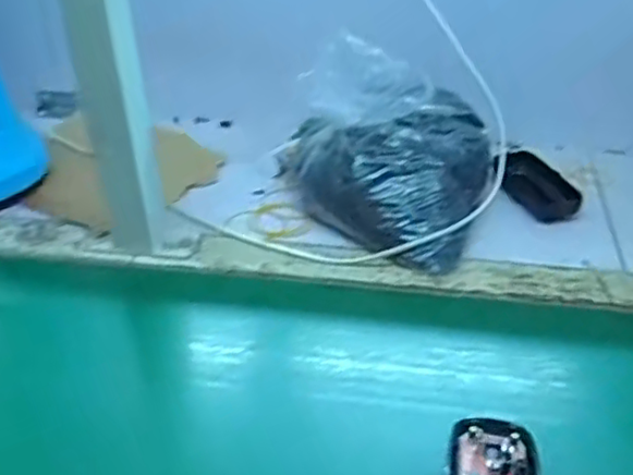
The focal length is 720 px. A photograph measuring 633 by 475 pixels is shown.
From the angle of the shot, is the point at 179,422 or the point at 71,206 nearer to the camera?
the point at 179,422

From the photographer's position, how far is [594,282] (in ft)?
2.036

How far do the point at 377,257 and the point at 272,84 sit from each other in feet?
1.014

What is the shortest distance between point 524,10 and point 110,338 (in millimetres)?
674

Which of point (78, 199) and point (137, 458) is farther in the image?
point (78, 199)

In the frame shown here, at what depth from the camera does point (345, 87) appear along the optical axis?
69.8 cm

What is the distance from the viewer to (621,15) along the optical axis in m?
0.819

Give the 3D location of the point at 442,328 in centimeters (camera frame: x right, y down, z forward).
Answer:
(10.5, 7.5, 58.9)

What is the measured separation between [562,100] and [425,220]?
0.387m

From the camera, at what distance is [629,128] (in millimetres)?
848

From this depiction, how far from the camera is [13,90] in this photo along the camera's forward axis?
2.993 feet

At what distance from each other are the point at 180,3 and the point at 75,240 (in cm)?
32.8

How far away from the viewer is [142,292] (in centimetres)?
63.7

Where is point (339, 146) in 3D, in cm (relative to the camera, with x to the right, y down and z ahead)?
(2.2, -8.6, 68.1)

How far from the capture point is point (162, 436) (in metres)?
0.534

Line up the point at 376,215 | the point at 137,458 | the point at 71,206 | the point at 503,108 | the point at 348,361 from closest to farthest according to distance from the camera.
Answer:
the point at 137,458, the point at 348,361, the point at 376,215, the point at 71,206, the point at 503,108

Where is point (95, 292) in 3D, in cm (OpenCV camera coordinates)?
(-19.3, 4.8, 64.0)

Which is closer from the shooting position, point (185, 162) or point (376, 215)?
point (376, 215)

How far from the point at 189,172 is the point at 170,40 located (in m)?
0.205

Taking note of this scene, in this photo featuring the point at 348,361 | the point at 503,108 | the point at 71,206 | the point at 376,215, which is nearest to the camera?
the point at 348,361

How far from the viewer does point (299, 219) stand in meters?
0.701

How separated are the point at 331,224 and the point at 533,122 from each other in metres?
0.420

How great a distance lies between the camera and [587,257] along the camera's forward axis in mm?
662
